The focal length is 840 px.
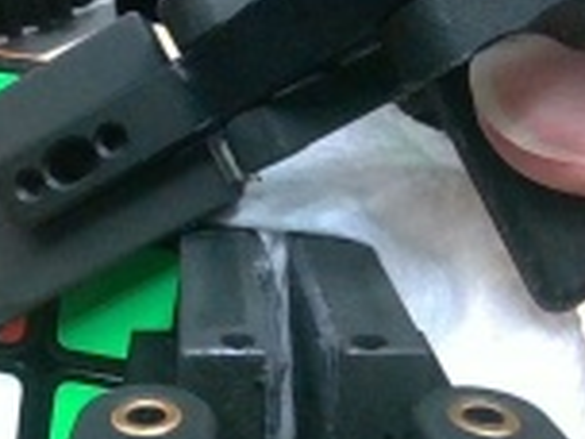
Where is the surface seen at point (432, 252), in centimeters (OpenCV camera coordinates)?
(2.0, 0.5, 12.4)

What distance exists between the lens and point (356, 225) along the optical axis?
122 mm

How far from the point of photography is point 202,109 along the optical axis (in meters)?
0.085

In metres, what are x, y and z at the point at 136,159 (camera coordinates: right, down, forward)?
(-0.017, -0.006, 0.088)

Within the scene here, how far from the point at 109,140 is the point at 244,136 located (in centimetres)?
1.5

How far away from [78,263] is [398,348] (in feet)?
0.147

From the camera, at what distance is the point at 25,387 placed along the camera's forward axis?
13.6cm

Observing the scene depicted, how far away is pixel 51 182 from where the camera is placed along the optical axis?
8.9cm

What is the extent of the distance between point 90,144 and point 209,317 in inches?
0.93

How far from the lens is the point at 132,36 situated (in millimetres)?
92

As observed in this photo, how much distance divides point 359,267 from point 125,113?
0.128 feet

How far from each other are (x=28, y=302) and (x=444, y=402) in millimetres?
61

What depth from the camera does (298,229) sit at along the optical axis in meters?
0.120

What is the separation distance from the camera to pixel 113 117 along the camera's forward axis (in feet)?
0.285

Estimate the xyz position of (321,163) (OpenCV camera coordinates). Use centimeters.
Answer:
(0.4, -0.8, 12.7)

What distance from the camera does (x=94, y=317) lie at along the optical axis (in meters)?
0.132

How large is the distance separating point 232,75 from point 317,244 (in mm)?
39

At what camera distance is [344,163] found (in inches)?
4.99
